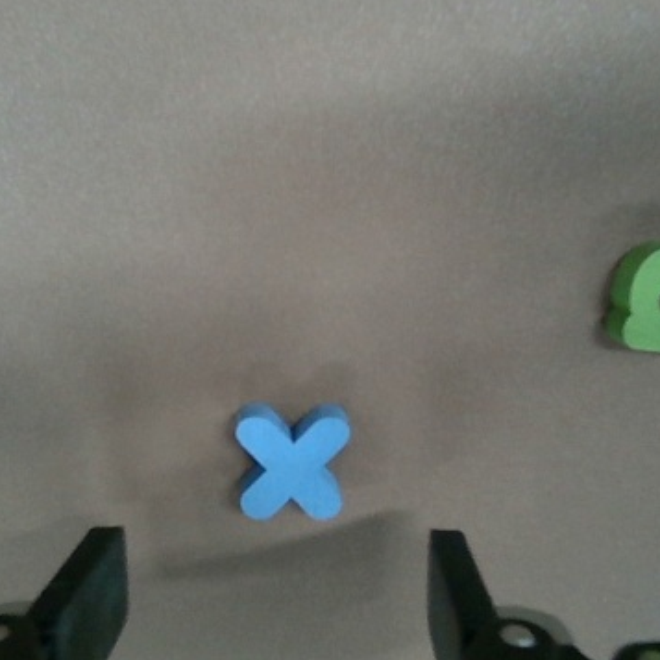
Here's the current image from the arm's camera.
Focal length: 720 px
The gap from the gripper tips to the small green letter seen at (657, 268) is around 4.3 inches.
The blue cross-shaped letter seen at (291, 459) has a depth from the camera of 6.0 inches.
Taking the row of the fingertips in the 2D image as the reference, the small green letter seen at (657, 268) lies above it.
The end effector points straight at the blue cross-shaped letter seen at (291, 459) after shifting 0.2 inches to the right and 1.3 inches up.
